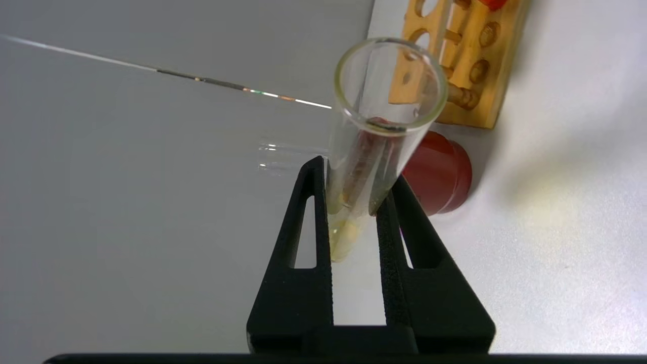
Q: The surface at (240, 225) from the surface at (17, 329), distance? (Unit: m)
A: I get 0.254m.
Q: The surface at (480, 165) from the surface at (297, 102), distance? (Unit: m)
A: I get 0.233m.
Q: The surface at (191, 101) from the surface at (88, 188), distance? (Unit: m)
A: I get 0.141m.
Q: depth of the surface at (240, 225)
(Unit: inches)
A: The depth is 16.7in.
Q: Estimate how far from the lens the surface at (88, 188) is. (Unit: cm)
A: Depth: 34.1cm.
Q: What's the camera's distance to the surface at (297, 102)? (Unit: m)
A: Roughly 0.416m.
